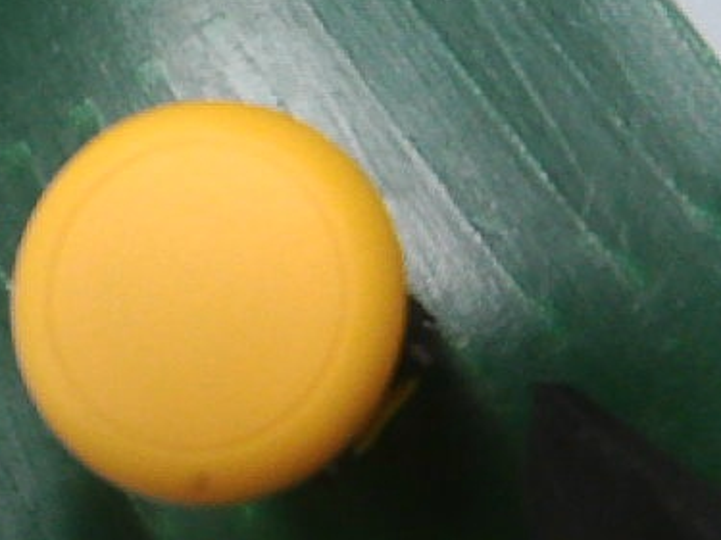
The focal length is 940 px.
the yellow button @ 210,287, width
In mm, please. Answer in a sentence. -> The yellow button @ 210,287 is approximately 42 millimetres in width.
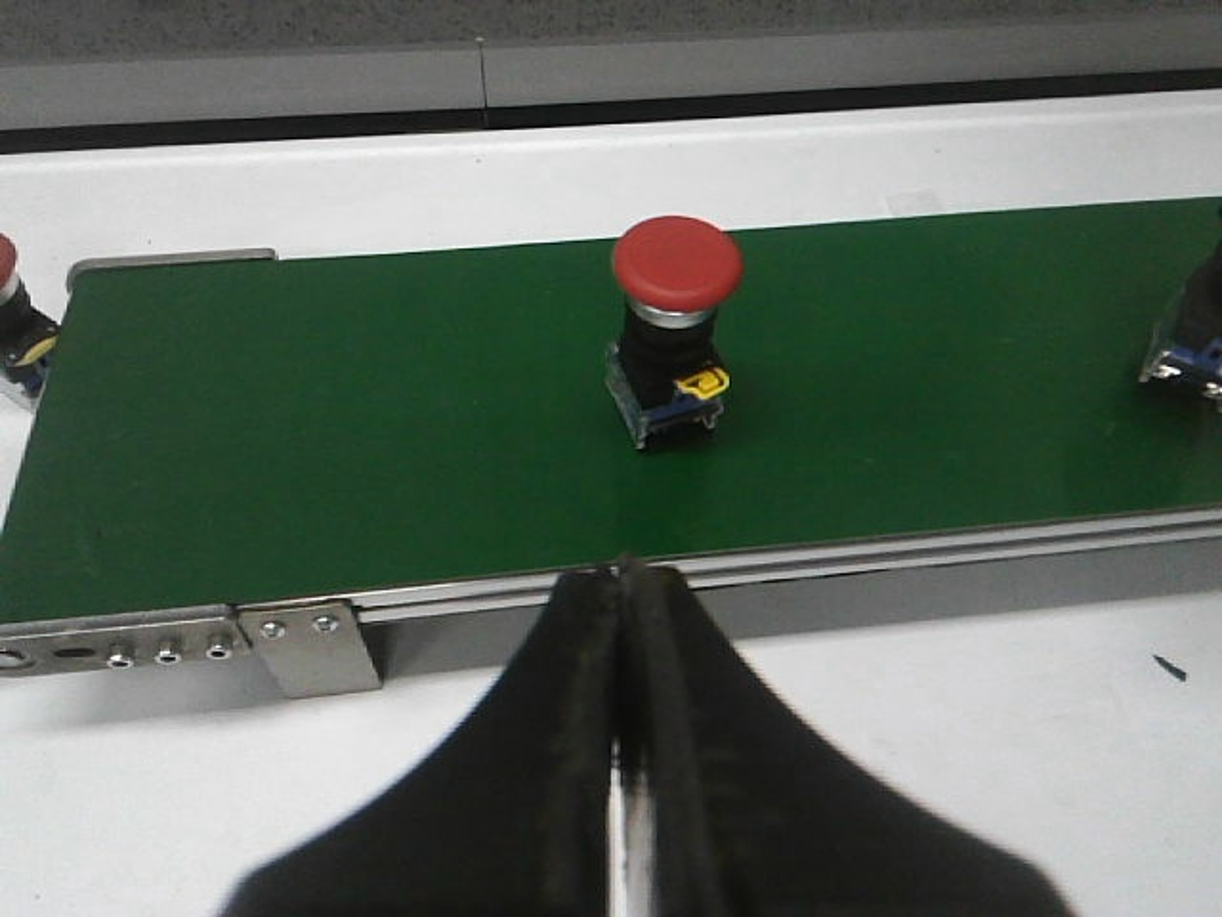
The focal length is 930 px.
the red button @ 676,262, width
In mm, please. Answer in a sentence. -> The red button @ 676,262 is approximately 37 millimetres in width.
